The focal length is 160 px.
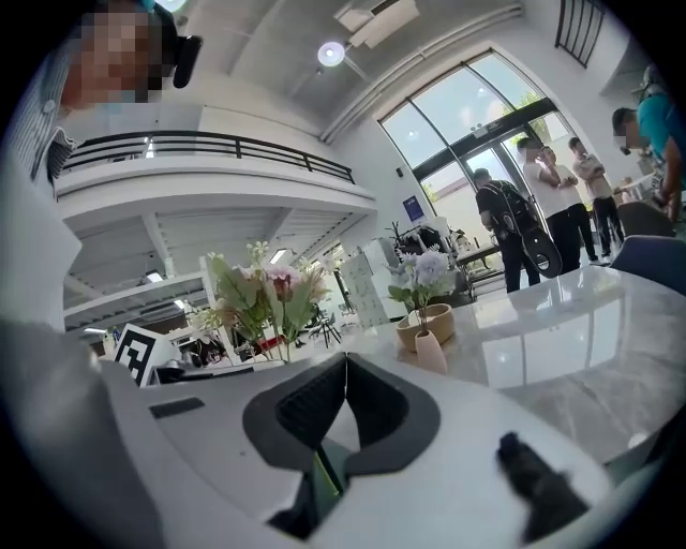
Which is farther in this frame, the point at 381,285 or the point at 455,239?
the point at 381,285

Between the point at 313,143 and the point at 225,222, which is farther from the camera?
the point at 313,143

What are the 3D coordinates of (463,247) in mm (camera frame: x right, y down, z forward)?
(1951, -436, 2298)

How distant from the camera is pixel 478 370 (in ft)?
0.942

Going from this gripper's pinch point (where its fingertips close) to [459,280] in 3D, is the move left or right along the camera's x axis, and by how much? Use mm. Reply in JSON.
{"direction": "right", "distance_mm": 2055}

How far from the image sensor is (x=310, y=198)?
2.334 metres

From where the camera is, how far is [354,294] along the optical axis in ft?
13.502

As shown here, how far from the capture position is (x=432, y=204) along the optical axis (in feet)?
10.138

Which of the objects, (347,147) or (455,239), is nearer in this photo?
(455,239)

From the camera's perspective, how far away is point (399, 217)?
10.961 feet

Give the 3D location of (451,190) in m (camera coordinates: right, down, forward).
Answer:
(2.219, -1.728, 2.785)

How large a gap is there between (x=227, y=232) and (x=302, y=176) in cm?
168.9

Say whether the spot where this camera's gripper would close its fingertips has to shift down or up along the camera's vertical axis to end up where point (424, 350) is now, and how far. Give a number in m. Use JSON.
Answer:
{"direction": "down", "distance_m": 0.121}

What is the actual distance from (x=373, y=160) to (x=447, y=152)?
5.510 ft

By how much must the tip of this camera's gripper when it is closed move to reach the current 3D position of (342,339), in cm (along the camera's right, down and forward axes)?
(-5.4, 177.9, 422.0)

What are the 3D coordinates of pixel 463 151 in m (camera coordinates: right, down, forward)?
(2.402, -2.466, 2.370)

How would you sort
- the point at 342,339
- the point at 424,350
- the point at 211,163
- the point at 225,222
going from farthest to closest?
the point at 342,339 > the point at 225,222 > the point at 211,163 > the point at 424,350

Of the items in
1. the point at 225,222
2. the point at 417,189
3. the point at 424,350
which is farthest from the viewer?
the point at 417,189

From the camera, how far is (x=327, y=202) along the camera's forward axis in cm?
260.1

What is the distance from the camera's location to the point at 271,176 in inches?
76.68

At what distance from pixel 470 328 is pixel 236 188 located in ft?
7.859

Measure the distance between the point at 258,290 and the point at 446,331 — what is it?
56.1 cm

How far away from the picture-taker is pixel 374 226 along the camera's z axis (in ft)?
12.402

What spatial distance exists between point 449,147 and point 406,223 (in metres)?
1.911

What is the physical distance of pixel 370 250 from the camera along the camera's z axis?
11.551ft

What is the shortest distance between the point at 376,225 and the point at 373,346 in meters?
3.432

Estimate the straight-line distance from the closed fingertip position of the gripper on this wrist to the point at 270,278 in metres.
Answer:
0.115
